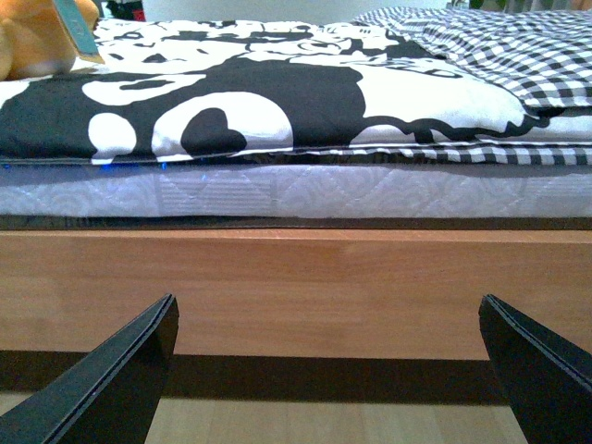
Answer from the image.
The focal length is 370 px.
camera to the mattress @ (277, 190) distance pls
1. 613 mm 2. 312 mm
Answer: 2
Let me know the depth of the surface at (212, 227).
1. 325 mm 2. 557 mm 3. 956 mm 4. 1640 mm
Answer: 1
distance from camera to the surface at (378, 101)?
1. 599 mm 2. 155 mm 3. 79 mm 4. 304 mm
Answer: 4
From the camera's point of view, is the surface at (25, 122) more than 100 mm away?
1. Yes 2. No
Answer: 1
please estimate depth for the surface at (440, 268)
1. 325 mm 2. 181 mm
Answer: 1
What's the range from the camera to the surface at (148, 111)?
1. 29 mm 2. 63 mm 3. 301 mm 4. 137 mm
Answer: 3
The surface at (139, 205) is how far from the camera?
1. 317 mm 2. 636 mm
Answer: 1
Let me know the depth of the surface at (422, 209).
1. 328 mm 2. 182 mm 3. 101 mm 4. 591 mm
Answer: 1
